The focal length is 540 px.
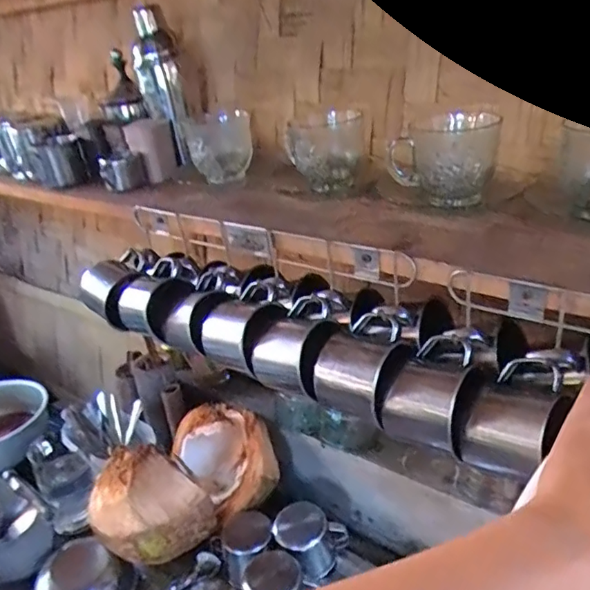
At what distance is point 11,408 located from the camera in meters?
1.035

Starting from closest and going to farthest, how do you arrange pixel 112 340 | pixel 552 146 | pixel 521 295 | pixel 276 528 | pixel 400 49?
1. pixel 521 295
2. pixel 552 146
3. pixel 400 49
4. pixel 276 528
5. pixel 112 340

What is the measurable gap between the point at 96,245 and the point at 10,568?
632 millimetres

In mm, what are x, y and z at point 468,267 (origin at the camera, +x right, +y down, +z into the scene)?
(130, -21, 405)

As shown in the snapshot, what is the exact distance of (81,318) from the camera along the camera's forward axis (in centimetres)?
119.4

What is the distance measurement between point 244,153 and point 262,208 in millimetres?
123

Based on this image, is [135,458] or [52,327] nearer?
[135,458]

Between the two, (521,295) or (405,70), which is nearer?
(521,295)

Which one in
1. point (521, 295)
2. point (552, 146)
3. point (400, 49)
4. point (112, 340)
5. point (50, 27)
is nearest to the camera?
point (521, 295)

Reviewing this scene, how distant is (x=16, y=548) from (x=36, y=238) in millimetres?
746

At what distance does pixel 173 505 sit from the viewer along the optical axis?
0.617 metres

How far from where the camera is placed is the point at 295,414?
733 mm

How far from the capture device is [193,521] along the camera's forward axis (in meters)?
0.630

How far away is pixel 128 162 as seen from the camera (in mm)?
708

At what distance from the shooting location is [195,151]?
64.0 centimetres

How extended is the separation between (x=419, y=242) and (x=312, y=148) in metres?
0.169

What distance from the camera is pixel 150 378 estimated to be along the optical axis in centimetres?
82.3

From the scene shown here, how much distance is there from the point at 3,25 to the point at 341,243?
0.946 m

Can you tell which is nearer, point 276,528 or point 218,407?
point 276,528

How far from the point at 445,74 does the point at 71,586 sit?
727 mm

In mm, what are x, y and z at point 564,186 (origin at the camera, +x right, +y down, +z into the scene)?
(230, -92, 461)

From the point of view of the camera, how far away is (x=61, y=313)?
118.5 cm

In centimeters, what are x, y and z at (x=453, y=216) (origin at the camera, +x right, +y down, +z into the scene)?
(14.3, -7.1, 48.6)
